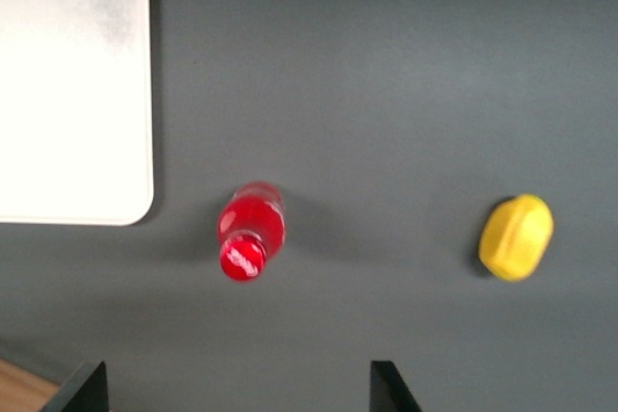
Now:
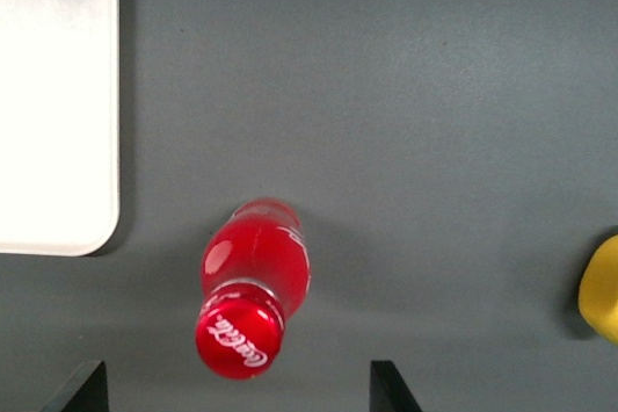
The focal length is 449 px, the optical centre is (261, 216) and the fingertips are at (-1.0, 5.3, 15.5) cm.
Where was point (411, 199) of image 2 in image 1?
[361, 180]
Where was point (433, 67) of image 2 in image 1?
[374, 86]
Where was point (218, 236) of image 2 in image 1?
[227, 208]
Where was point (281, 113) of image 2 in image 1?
[267, 120]
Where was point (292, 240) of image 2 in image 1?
[273, 211]
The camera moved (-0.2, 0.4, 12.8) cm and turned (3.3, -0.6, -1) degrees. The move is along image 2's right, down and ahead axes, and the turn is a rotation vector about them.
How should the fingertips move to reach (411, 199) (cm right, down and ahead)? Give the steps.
Match in image 1: (361, 180)
Lens distortion: small
Corrected for the turn = (361, 180) rotated by (-3.3, 0.6, 1) degrees = (366, 208)
Shift in x = 366 - 411 = -45 px
Pixels from centre = 366 - 261 = 105 px
Depth = (focal length × move right - pixels from centre × move ahead) / shift = (449 × (-0.2) - 105 × 12.8) / (-45) = (-89.8 - 1344) / (-45) = -1433.8 / (-45) = 31.9 cm
Right of the camera = (x - centre x) × depth / focal length = (411 - 261) × 31.9 / 449 = 10.7 cm
Down from the camera = (y - centre y) × depth / focal length = (199 - 216) × 31.9 / 449 = -1.2 cm
From the fingertips = (right, down, depth) - fingertips = (10.7, -1.2, 31.9) - (-1.0, 5.3, 15.5) = (11.7, -6.5, 16.4) cm
Between the fingers? no
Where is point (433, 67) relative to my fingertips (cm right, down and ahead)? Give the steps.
Match in image 1: (374, 86)
Lens distortion: small
Corrected for the turn = (374, 86) rotated by (-3.3, 0.6, 1) degrees = (379, 115)
Shift in x = 379 - 433 = -54 px
Pixels from centre = 379 - 261 = 118 px
Depth = (focal length × move right - pixels from centre × move ahead) / shift = (449 × (-0.2) - 118 × 12.8) / (-54) = (-89.8 - 1510.4) / (-54) = -1600.2 / (-54) = 29.6 cm
Right of the camera = (x - centre x) × depth / focal length = (433 - 261) × 29.6 / 449 = 11.3 cm
Down from the camera = (y - centre y) × depth / focal length = (67 - 216) × 29.6 / 449 = -9.8 cm
From the fingertips = (right, down, depth) - fingertips = (11.3, -9.8, 29.6) - (-1.0, 5.3, 15.5) = (12.3, -15.1, 14.1) cm
Between the fingers? no
